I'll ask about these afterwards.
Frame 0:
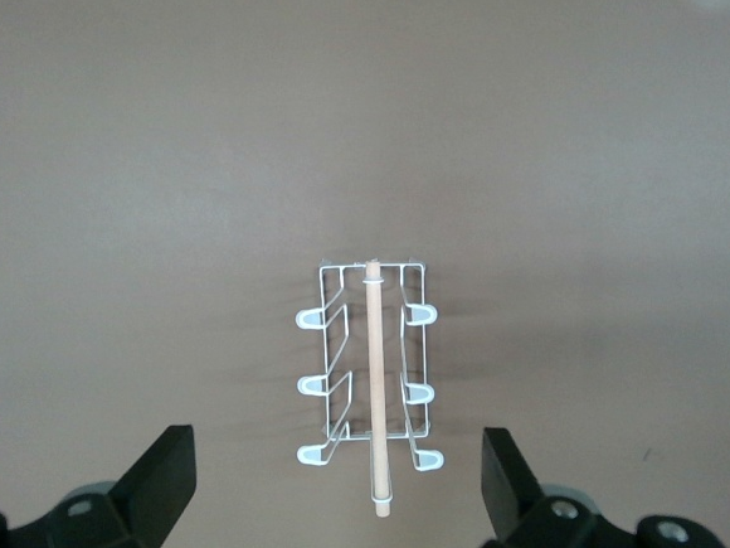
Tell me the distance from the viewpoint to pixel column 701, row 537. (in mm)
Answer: About 95 millimeters.
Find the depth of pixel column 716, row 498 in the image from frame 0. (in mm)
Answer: 649 millimeters.
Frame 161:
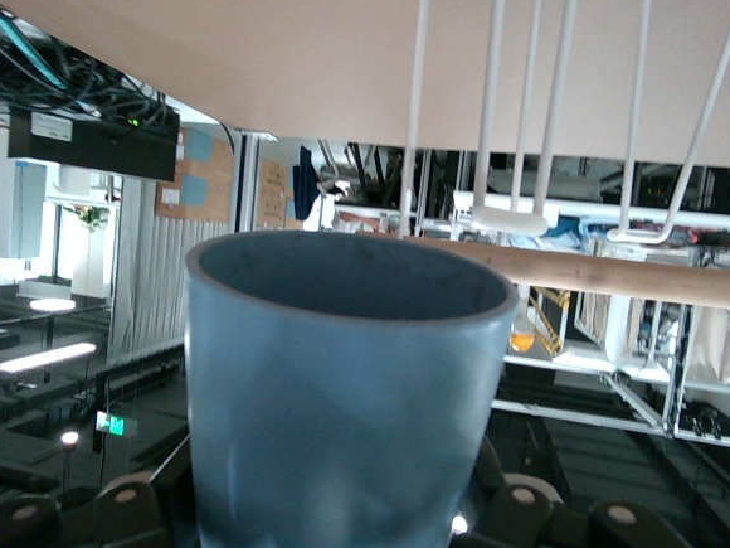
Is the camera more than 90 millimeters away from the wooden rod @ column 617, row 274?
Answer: yep
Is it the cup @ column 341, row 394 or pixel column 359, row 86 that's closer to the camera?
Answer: The cup @ column 341, row 394 sits closer.
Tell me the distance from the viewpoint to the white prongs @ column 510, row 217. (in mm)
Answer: Roughly 233 millimeters.
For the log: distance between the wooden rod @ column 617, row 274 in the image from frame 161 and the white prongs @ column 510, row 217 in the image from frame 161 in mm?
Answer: The distance is about 68 millimeters.
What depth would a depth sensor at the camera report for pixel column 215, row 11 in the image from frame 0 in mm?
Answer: Pixel column 215, row 11 in the image from frame 0 sits about 613 millimeters away.
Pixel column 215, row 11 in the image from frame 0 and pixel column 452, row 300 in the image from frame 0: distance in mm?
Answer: roughly 475 millimeters
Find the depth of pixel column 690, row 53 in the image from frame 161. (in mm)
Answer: That's 372 millimeters.
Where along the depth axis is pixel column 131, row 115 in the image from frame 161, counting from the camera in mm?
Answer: 719 millimeters.
